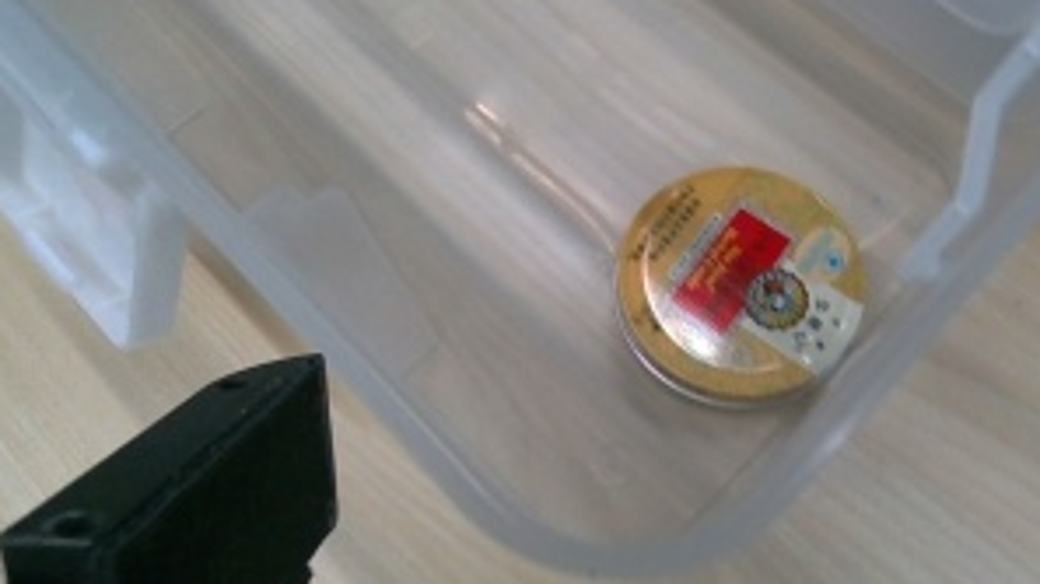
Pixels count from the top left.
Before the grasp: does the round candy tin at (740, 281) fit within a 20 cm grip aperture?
yes
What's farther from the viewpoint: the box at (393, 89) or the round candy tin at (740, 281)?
the box
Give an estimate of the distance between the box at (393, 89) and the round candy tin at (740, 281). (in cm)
about 14.1 cm
